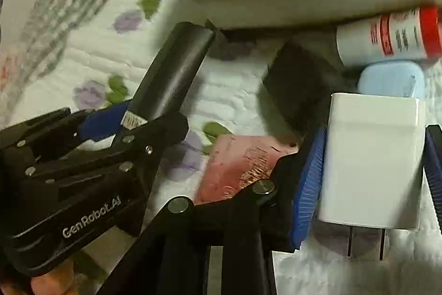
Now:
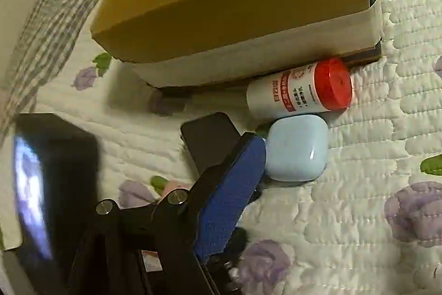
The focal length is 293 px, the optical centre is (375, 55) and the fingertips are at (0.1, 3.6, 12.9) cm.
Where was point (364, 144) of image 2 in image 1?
out of view
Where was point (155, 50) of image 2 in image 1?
out of view
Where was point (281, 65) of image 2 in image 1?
[375, 10]
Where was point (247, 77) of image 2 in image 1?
[332, 22]
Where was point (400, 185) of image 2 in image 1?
out of view
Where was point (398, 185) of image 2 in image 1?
out of view
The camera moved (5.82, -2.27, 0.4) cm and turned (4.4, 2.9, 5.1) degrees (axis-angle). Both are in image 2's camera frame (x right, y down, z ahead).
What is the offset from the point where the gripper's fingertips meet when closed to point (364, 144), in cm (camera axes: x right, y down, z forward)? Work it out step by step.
In image 1: out of view, so can't triangulate
Depth ≈ 19.0 cm
Right of the camera = (x - centre x) × depth / focal length = (364 - 375) × 19.0 / 293 = -0.7 cm
Down from the camera = (y - centre y) × depth / focal length = (144 - 55) × 19.0 / 293 = 5.8 cm
Offset = (right, down, depth) - fingertips = (-0.7, 5.8, 19.0) - (0.1, 3.6, 12.9) = (-0.8, 2.2, 6.1) cm
Between the fingers? no
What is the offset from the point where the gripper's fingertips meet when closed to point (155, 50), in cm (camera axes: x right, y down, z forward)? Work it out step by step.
In image 1: out of view, so can't triangulate
Depth ≈ 16.5 cm
Right of the camera ≈ -15.6 cm
Down from the camera ≈ -0.4 cm
Offset = (right, down, depth) - fingertips = (-15.6, -0.4, 16.5) - (0.1, 3.6, 12.9) = (-15.7, -4.0, 3.6) cm
Between the fingers? no
